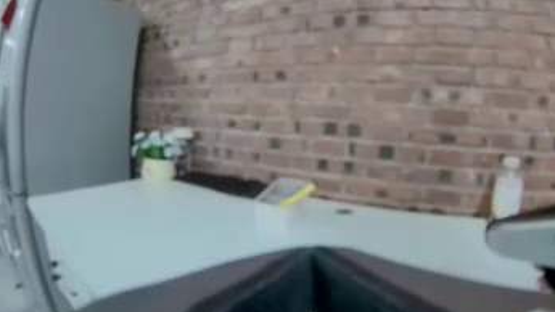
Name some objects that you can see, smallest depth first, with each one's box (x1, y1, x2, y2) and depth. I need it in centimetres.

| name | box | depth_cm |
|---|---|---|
| white bottle | [492, 156, 523, 219] | 49.8 |
| potted plant | [132, 130, 183, 183] | 78.1 |

